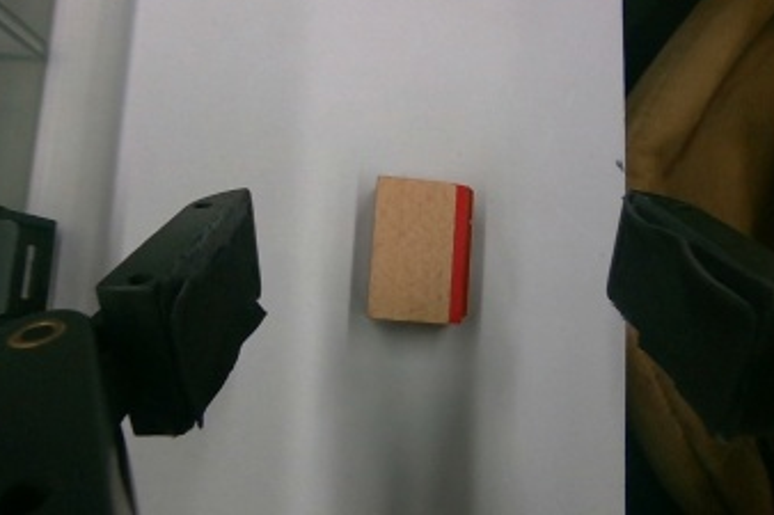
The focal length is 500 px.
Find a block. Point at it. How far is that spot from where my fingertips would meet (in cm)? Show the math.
Where the fingertips would meet: pixel (445, 249), depth ≈ 11.2 cm
Block: pixel (422, 209), depth ≈ 12.3 cm
Ahead = object depth - fingertip depth = 12.3 - 11.2 = 1.1 cm
Right of the fingertips ≈ -0.5 cm
Down from the fingertips ≈ -1.0 cm
Distance = √(ahead² + right² + down²) = √(1.1² + (-0.5)² + (-1.0)²) = 1.6 cm
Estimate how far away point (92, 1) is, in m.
0.14
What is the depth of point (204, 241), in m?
0.08
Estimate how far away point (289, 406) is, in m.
0.13
